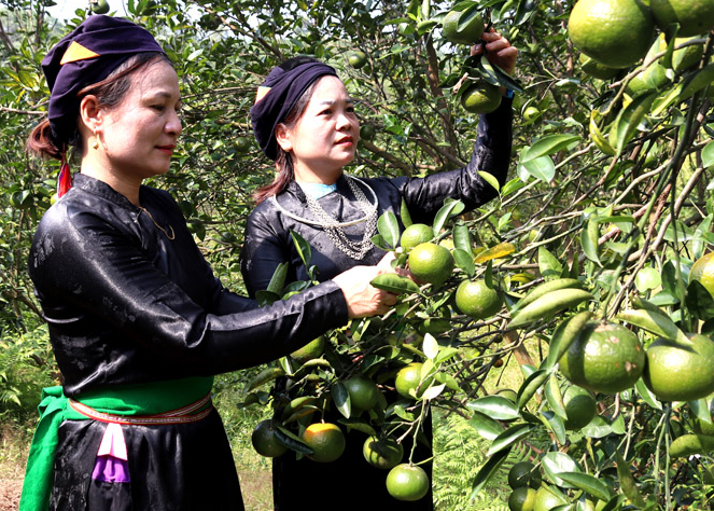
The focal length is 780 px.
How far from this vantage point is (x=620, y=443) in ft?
3.62

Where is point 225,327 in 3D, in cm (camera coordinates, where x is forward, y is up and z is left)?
(149, -14, 25)

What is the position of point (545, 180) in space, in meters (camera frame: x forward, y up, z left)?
(1.12, 0.11, -0.27)

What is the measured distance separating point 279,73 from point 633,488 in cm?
157

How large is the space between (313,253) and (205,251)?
2.32 metres

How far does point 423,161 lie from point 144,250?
2.54 meters

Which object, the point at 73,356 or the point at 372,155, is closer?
the point at 73,356

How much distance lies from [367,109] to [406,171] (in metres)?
0.58

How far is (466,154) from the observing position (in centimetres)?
425

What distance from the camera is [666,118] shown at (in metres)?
1.15

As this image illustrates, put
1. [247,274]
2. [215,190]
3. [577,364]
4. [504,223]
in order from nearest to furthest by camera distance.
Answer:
[577,364]
[504,223]
[247,274]
[215,190]

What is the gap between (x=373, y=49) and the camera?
11.2 ft

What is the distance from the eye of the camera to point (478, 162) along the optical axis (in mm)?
2113

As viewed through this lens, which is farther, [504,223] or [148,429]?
[148,429]

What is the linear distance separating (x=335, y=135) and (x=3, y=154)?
3.18 metres

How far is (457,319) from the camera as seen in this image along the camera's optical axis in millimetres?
1455

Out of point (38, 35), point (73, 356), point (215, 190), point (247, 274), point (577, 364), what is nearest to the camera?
point (577, 364)

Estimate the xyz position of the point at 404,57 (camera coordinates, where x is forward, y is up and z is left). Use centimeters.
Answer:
(358, 91, -22)

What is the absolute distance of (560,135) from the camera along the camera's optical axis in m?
1.07

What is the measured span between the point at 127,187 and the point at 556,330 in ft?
3.76

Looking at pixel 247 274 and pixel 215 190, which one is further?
pixel 215 190

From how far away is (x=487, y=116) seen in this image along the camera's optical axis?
6.82 ft

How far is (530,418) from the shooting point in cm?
101
